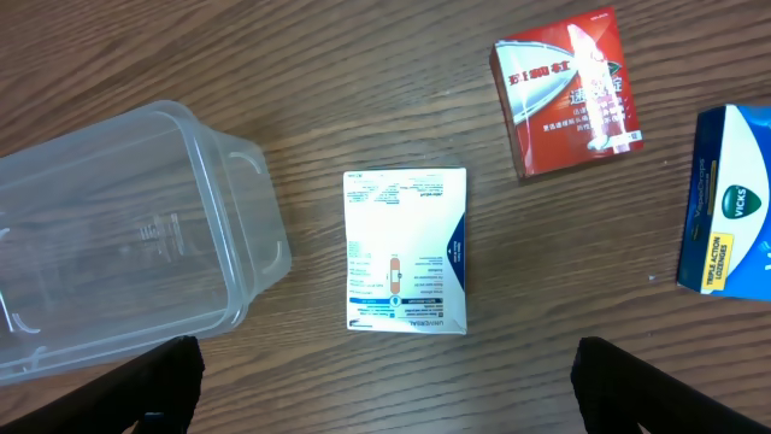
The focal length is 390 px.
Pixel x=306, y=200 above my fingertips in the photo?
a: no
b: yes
b

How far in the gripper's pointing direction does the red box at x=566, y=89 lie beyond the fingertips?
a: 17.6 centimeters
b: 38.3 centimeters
a

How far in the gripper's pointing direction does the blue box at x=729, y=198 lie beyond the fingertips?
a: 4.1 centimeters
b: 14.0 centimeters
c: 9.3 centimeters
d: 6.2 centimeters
b

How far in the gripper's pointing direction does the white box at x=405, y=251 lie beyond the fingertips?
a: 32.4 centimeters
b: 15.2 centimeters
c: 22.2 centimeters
b

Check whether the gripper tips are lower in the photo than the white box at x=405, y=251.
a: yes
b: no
a

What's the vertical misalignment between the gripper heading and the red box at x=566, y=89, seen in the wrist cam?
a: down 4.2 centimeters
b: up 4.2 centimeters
b

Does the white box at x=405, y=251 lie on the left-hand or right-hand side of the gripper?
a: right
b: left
a

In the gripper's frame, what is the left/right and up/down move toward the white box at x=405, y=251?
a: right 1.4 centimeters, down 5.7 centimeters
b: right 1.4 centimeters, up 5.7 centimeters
a

